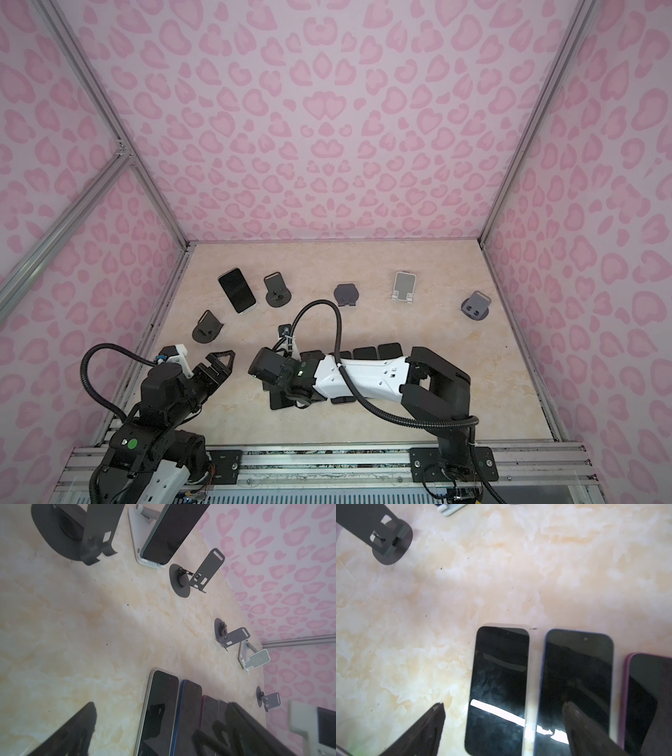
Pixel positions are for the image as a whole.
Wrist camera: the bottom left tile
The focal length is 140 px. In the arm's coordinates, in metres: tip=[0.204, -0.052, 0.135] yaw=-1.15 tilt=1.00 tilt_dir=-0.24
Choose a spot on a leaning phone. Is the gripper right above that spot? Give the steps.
Leaning phone: at (174, 532)
Where the gripper would land: (90, 692)
Error right in the image ≈ 0.082 m
Error up in the image ≈ 0.242 m
Image right, in the arm's axes = (cos(yaw), sin(yaw)) = (cos(-1.15), sin(-1.15)) = (0.408, -0.913)
Image up, in the arm's axes = (-sin(yaw), cos(yaw)) = (0.913, 0.408)
Move = error right × image right + error up × image up = 0.082 × (0.408, -0.913) + 0.242 × (0.913, 0.408) = (0.254, 0.024) m
Target = tip + move = (0.204, -0.052) + (0.254, 0.024) = (0.458, -0.028) m
Distance to move = √(0.254² + 0.024²) = 0.255 m
Lined up (within 0.02 m)? 0.255 ≥ 0.02, so no
